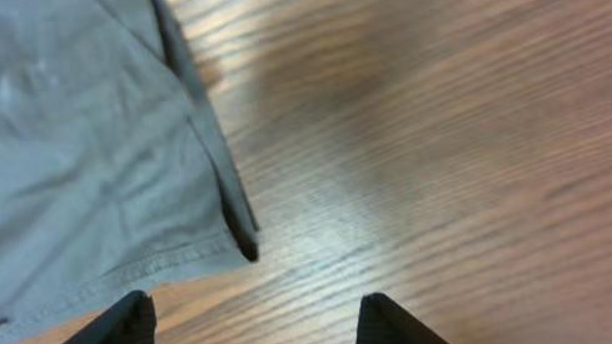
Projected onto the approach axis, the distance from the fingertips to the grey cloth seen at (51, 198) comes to 5.3 inches.
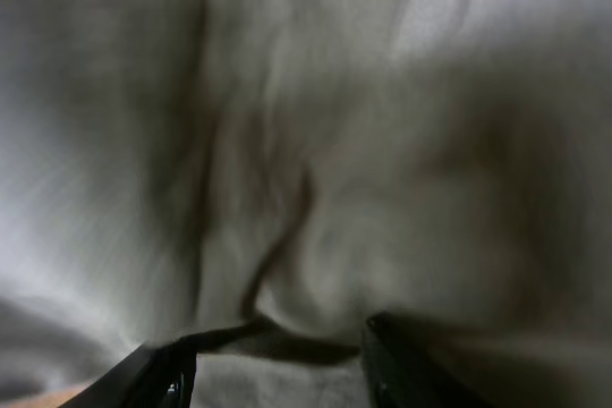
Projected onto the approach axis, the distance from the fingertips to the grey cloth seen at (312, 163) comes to 0.8 inches.
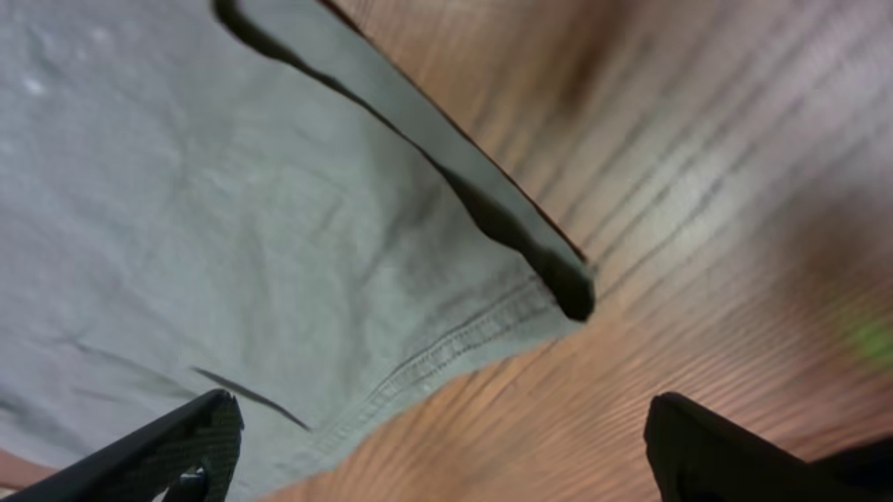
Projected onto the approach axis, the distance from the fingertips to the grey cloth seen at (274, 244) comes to 3.5 inches.
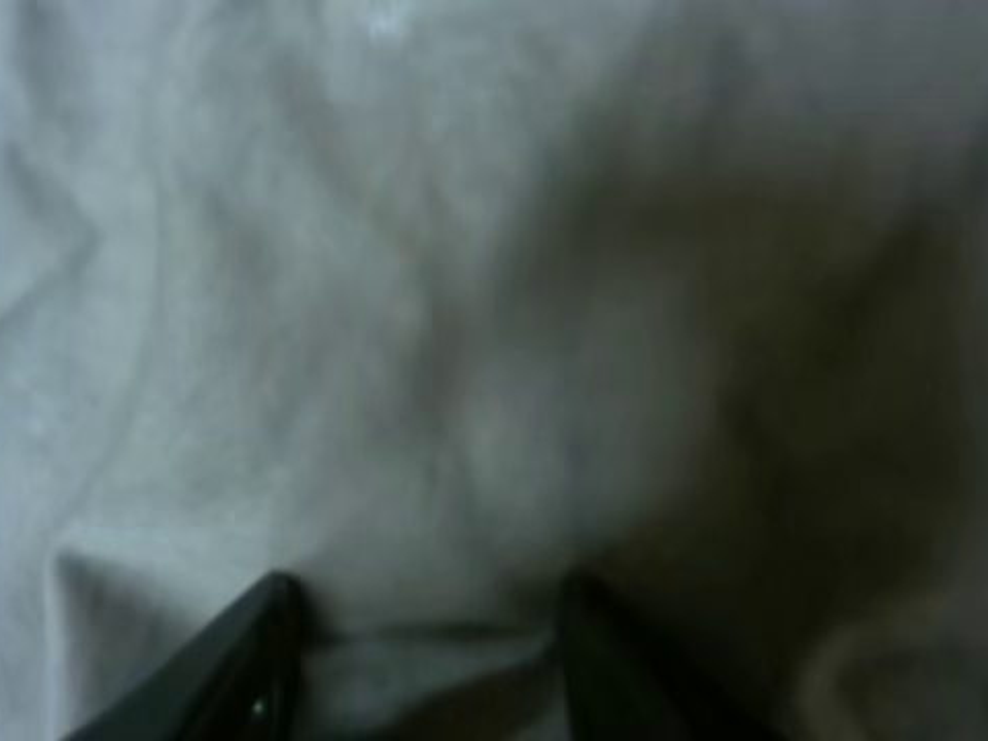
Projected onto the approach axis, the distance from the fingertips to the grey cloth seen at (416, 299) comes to 0.9 inches.
